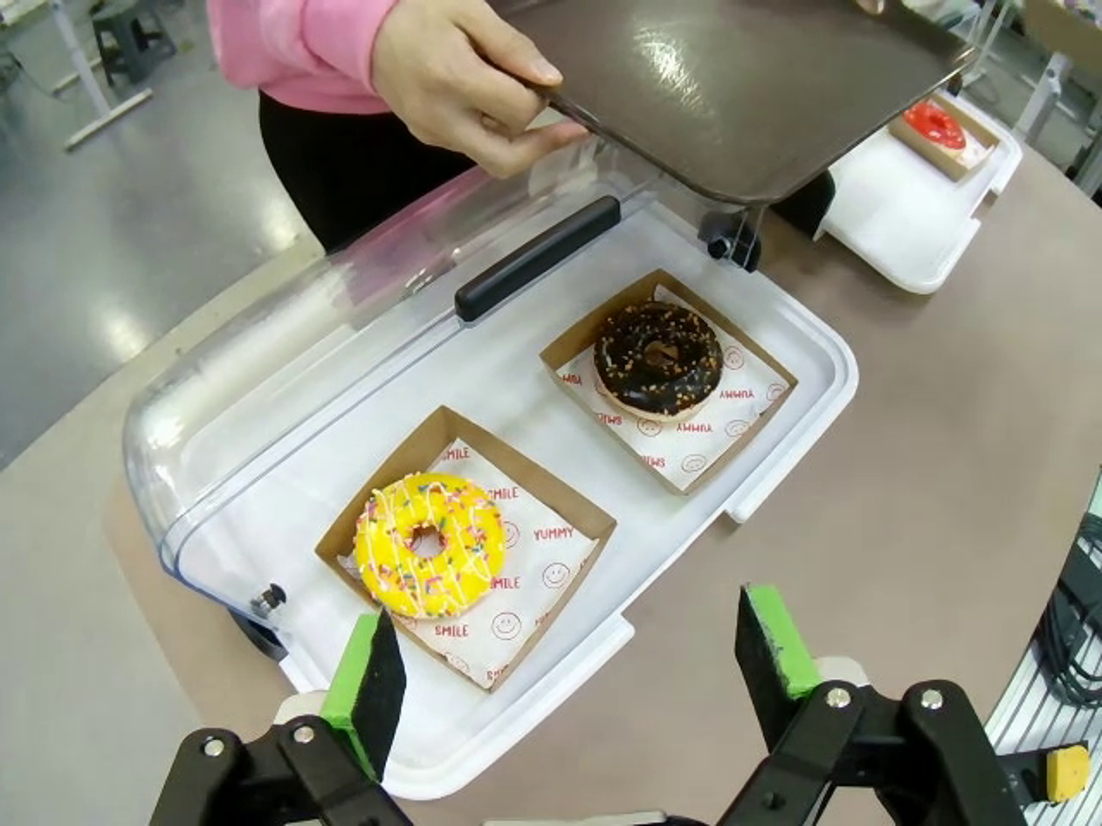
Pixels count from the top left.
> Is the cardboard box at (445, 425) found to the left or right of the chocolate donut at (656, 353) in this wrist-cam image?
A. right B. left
B
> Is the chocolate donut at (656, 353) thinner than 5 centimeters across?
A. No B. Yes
A
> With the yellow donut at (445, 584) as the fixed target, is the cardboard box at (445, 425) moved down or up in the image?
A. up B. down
B
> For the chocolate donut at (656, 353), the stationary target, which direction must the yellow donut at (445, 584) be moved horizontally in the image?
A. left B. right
B
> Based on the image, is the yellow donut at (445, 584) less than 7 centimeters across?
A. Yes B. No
B
